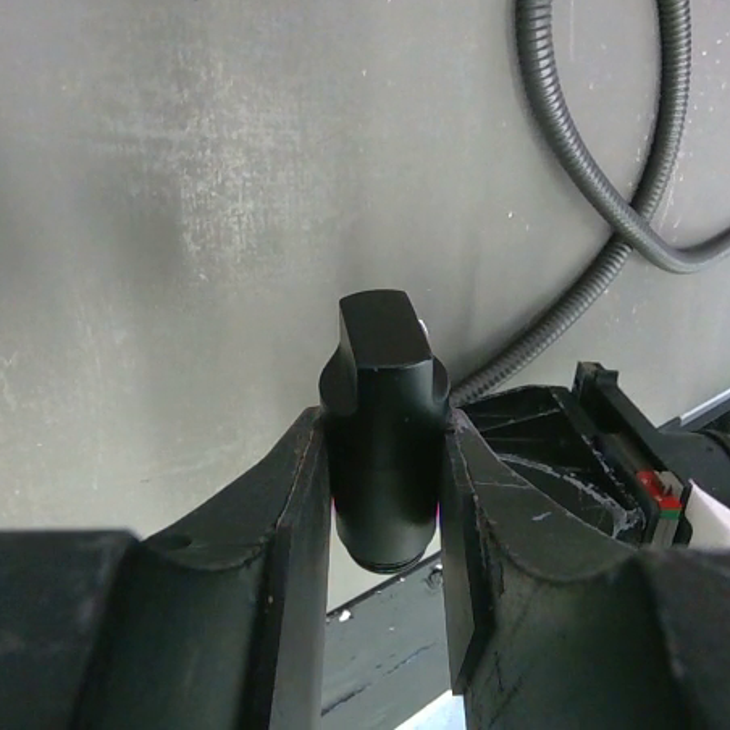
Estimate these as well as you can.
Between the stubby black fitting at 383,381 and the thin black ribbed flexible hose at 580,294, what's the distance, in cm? 27.9 centimeters.
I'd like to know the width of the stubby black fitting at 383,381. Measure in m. 0.023 meters.
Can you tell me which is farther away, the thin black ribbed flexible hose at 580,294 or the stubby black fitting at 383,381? The thin black ribbed flexible hose.
